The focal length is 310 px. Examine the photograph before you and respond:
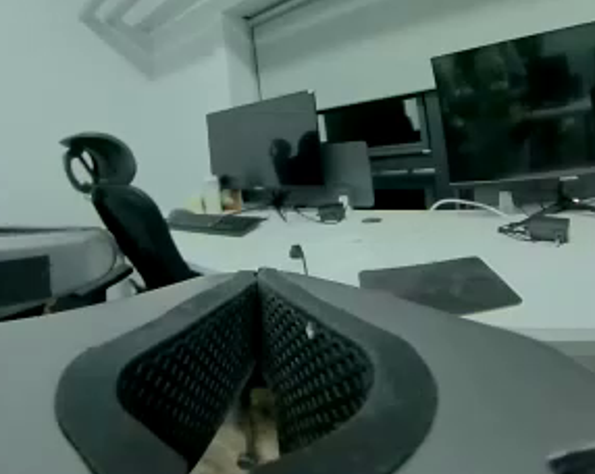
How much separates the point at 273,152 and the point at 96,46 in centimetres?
144.0

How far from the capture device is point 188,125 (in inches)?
66.62

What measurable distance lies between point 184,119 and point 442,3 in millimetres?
1500

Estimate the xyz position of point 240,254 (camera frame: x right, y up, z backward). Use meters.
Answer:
(-0.155, -0.052, -0.882)

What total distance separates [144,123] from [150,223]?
58.48 inches

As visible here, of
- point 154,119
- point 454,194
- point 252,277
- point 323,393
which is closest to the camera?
point 323,393

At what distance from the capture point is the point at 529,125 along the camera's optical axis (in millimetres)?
655

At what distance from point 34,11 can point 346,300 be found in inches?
86.93

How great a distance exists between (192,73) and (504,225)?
163.6 cm

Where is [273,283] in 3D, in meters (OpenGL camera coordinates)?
(-0.008, -0.016, -0.108)

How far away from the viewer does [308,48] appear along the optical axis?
1.313 metres

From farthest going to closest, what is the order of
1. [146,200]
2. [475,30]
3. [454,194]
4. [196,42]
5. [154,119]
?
1. [154,119]
2. [196,42]
3. [454,194]
4. [475,30]
5. [146,200]

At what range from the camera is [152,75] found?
5.808ft

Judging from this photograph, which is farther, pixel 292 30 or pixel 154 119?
pixel 154 119

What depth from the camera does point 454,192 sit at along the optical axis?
1225 mm

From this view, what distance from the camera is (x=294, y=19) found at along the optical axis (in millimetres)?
1288

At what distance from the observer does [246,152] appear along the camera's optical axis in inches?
48.78

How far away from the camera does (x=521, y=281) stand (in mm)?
527

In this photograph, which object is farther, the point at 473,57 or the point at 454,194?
the point at 454,194

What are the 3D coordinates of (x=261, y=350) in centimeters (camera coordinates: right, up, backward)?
(-1.2, -4.1, -11.8)

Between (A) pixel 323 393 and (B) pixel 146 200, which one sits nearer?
(A) pixel 323 393

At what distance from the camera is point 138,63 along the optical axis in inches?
66.15

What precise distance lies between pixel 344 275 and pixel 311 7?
126.0cm
